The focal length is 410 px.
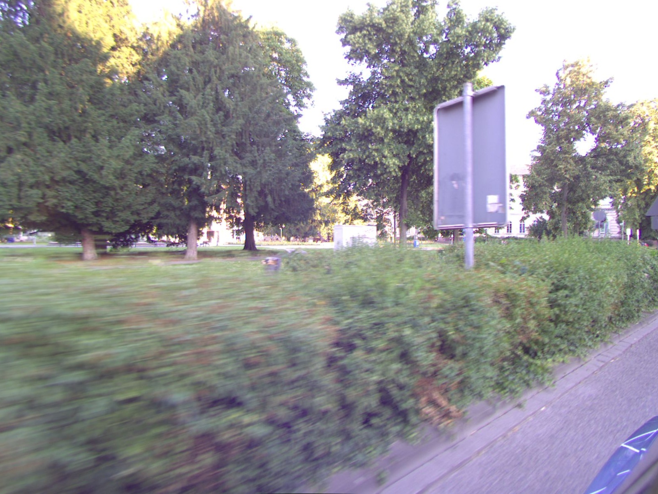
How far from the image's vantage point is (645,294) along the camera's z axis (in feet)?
27.3

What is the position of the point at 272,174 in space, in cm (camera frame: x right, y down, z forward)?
(-266, -323, 1873)

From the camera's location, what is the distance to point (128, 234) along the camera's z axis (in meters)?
31.6

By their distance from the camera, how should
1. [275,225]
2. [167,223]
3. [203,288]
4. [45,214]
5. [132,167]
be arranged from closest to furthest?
[203,288] < [45,214] < [132,167] < [167,223] < [275,225]

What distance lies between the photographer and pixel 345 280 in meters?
3.32

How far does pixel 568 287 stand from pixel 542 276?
0.31 meters

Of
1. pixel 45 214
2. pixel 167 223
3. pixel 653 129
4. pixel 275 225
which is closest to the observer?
pixel 45 214

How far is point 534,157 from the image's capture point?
33.4 metres

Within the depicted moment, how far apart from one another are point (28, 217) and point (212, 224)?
12.1 m

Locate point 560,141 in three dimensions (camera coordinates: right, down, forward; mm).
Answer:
(17667, -7755, 32252)

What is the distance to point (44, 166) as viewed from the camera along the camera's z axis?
13414mm

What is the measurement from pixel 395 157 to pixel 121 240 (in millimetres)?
25606

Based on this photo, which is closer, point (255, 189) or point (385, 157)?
point (385, 157)

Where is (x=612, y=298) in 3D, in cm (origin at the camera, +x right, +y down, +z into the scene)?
(423, 74, 637)

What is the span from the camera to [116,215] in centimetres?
1648

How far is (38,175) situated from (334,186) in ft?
39.6

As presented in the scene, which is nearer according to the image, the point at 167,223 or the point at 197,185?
the point at 197,185

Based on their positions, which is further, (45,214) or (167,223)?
(167,223)

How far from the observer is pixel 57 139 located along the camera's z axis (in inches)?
568

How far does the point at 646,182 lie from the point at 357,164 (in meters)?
61.8

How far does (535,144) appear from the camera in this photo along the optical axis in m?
36.0

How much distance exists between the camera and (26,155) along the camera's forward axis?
43.4 ft

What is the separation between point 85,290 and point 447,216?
316 inches
